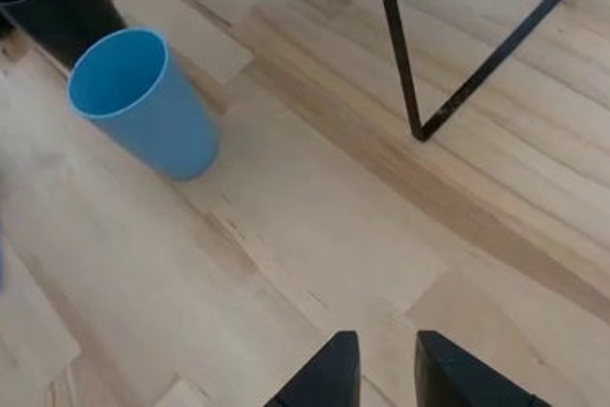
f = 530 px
Prompt: How much jaw opening does the light-blue cup at (176, 140) require? Use centimetres. Return JSON.
Response: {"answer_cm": 6.8}

